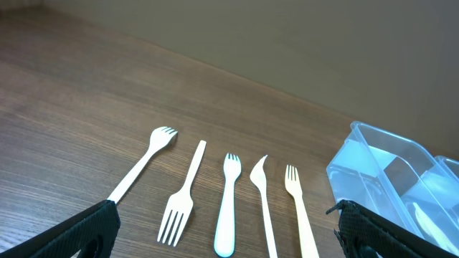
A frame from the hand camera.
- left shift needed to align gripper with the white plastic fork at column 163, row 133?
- yes
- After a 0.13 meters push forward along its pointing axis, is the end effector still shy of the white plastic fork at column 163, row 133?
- yes
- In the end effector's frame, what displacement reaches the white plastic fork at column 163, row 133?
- 0.096 meters to the left / 0.081 meters down / 0.227 meters forward
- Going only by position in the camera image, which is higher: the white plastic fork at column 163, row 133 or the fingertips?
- the white plastic fork at column 163, row 133
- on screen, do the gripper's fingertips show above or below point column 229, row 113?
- below
